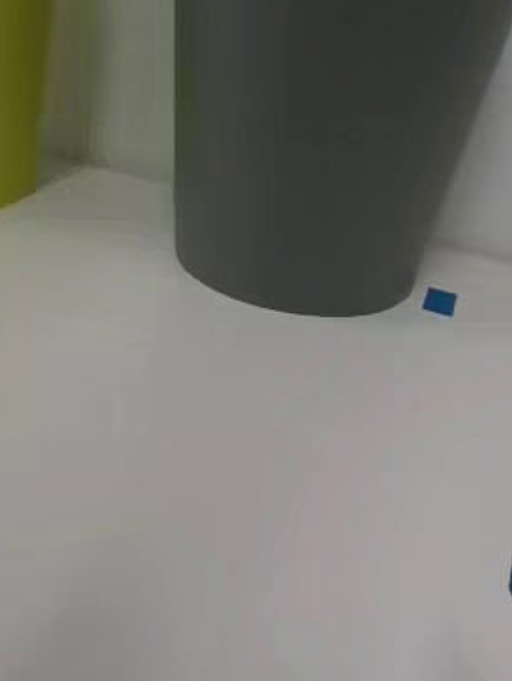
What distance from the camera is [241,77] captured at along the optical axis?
36.3 cm

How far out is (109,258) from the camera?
17.72 inches

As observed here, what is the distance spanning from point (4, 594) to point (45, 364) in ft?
0.442

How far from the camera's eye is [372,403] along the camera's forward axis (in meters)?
0.348

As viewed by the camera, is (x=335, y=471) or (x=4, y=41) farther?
(x=4, y=41)

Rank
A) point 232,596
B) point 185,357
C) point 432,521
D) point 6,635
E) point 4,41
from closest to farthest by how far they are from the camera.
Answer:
point 6,635
point 232,596
point 432,521
point 185,357
point 4,41

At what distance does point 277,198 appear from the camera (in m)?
0.386

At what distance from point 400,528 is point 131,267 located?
243mm

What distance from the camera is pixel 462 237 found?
555 mm

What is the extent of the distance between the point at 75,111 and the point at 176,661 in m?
0.491

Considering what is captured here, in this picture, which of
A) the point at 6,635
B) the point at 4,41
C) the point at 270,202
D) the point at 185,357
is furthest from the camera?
the point at 4,41

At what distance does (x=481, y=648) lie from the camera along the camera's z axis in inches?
9.02

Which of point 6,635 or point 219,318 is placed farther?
point 219,318

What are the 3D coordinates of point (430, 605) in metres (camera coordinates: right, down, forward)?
(0.058, 0.088, 0.242)

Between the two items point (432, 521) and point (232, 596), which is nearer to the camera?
point (232, 596)

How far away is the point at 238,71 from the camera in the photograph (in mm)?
362

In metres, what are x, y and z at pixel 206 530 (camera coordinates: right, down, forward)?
(-0.017, 0.067, 0.257)

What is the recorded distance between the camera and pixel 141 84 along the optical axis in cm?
56.9

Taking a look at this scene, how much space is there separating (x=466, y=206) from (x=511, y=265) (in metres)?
0.055

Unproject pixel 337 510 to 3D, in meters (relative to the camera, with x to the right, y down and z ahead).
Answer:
(0.031, 0.064, 0.277)

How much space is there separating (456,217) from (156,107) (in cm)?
24.6

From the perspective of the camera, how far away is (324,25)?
13.19 inches

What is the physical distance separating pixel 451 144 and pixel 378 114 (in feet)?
0.184
